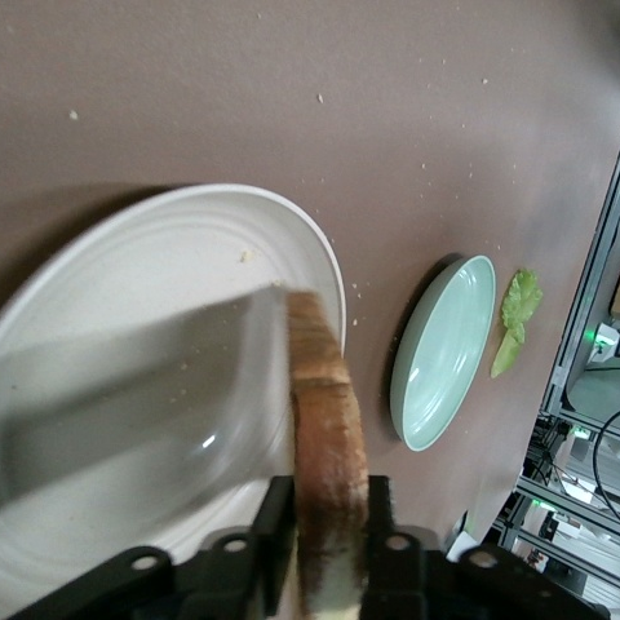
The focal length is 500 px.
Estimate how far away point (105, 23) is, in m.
0.16
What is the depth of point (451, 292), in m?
0.48
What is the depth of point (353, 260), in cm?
33.3
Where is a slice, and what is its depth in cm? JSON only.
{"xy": [327, 479], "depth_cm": 13.8}
